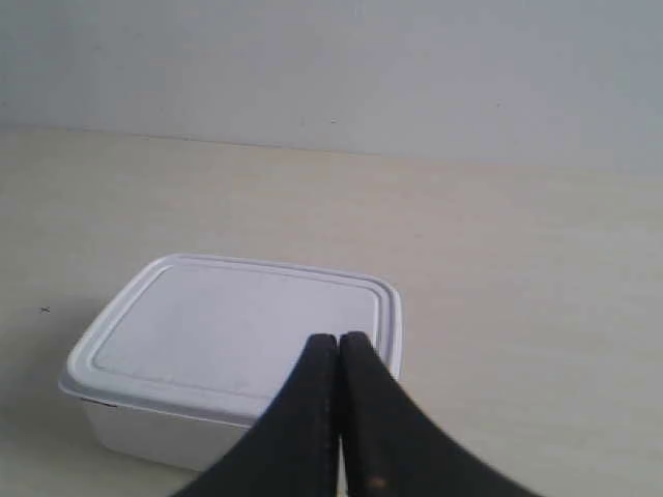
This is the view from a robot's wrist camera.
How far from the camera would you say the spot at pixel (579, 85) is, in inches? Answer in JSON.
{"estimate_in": 24.1}
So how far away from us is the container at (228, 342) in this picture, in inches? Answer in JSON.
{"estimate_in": 12.0}
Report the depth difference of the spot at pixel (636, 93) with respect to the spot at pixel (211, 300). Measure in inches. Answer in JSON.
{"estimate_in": 10.6}
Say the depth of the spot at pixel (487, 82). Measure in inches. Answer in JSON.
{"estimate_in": 24.7}
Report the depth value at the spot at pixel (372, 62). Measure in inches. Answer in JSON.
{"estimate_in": 25.2}
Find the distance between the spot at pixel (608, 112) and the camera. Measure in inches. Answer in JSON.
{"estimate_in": 24.5}
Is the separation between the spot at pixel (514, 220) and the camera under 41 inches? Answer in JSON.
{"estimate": true}
